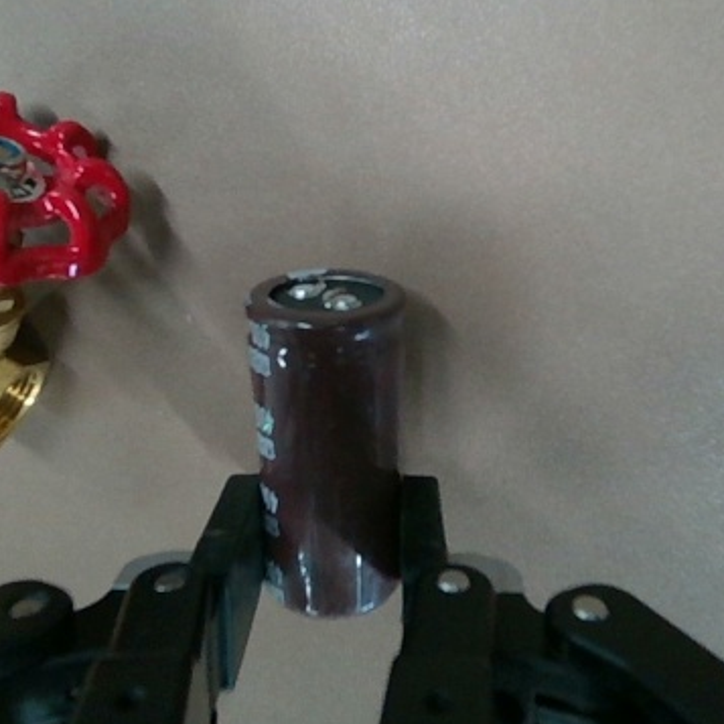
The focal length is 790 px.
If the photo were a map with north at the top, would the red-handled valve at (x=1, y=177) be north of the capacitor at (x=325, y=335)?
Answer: Yes
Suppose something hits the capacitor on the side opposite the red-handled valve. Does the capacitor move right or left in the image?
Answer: Left
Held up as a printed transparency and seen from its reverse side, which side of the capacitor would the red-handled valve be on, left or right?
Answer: Right
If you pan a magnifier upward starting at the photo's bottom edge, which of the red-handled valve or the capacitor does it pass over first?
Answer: The capacitor
